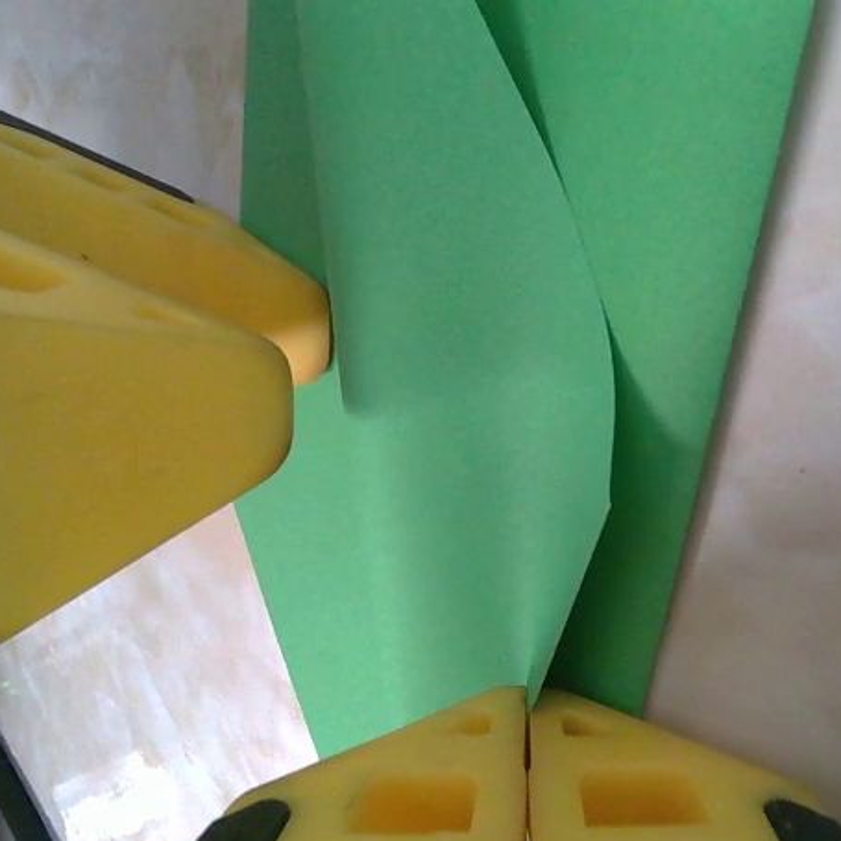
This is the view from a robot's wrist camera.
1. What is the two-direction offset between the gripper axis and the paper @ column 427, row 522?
Left: 1.4 cm and up: 1.9 cm.
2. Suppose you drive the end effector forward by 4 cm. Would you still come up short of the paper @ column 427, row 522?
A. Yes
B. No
B. No
